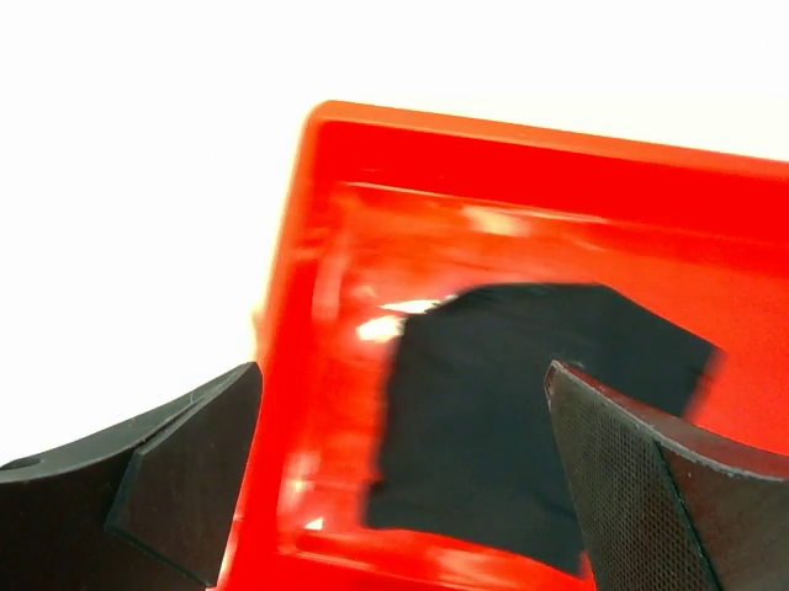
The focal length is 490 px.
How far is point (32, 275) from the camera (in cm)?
34.4
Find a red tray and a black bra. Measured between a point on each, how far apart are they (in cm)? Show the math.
Red tray: at (333, 248), depth ≈ 33.0 cm
Black bra: at (519, 419), depth ≈ 30.9 cm
Difference in the image plane ≈ 16.5 cm
Depth difference = 33.0 - 30.9 = 2.1 cm
Straight-line distance = sqrt(difference in the image plane^2 + depth difference^2) = sqrt(16.5^2 + 2.1^2) = 16.6 cm
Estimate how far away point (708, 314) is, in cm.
31.9
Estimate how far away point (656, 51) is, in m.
0.35
